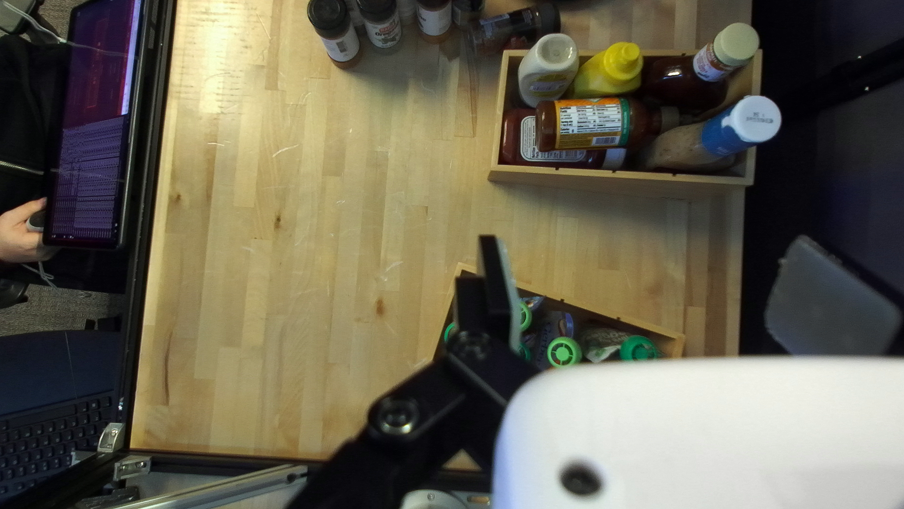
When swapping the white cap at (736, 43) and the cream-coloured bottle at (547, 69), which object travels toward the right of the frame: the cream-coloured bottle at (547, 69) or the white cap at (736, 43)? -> The cream-coloured bottle
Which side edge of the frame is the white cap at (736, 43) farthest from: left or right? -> Left
